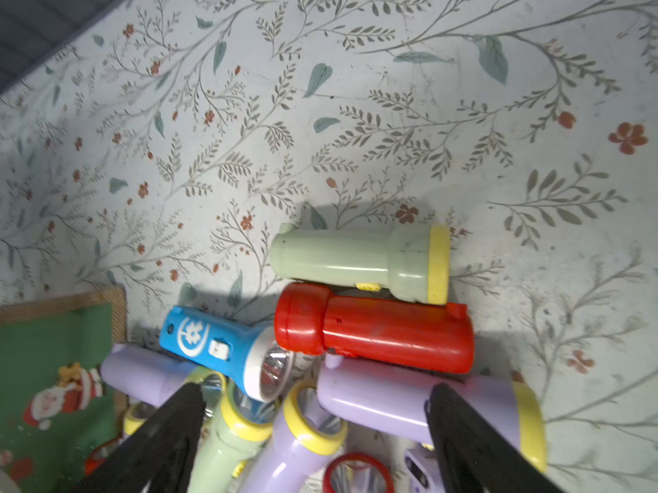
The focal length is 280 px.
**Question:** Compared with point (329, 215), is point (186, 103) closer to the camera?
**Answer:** No.

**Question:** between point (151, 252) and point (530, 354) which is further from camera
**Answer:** point (151, 252)

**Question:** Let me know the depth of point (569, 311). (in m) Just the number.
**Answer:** 0.168

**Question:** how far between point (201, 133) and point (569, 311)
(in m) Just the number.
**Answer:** 0.318

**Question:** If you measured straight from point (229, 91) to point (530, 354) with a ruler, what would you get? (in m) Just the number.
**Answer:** 0.308

